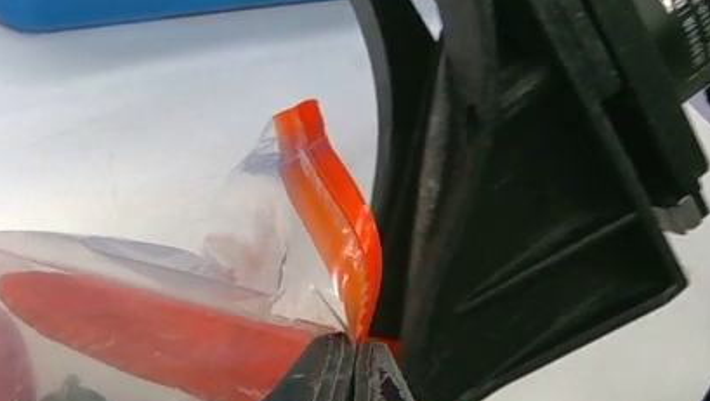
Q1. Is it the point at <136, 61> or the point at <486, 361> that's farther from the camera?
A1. Farther: the point at <136, 61>

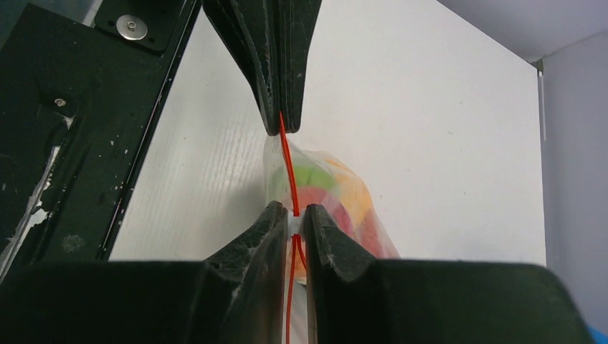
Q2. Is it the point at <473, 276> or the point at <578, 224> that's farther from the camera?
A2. Farther: the point at <578, 224>

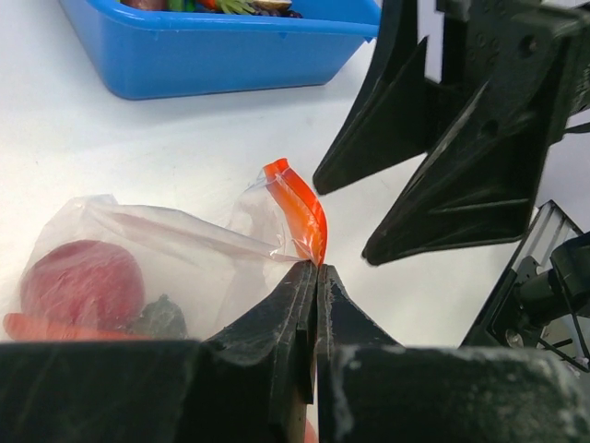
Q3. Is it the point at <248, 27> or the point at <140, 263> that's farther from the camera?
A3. Farther: the point at <248, 27>

